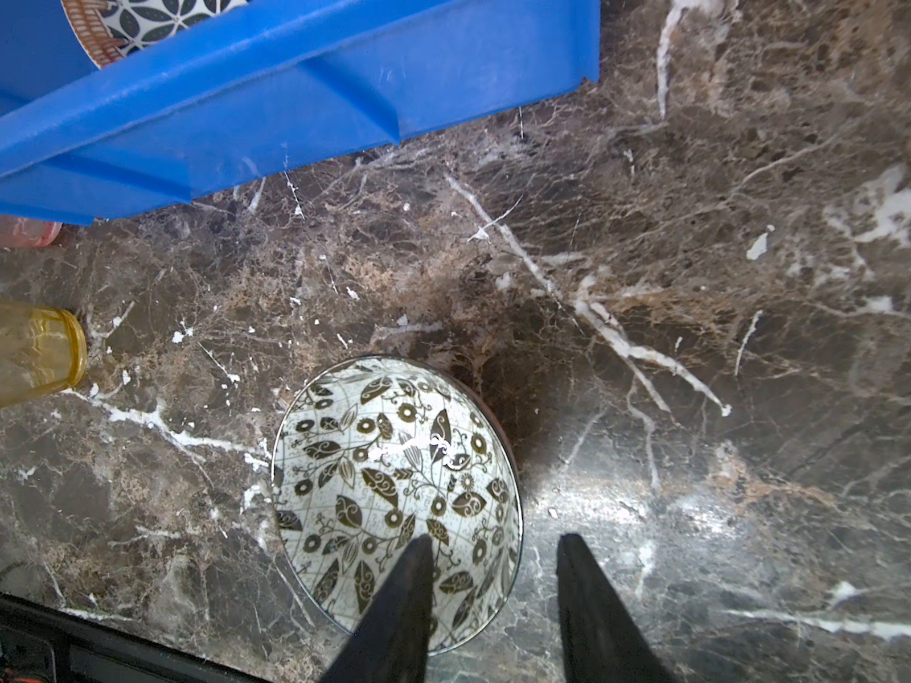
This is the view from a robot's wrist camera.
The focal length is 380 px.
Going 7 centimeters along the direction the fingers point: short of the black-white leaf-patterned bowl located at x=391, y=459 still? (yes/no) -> yes
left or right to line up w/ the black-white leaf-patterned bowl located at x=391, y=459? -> left
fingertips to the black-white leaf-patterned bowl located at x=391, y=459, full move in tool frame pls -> left: 5.5 centimeters / down: 6.2 centimeters / forward: 9.8 centimeters
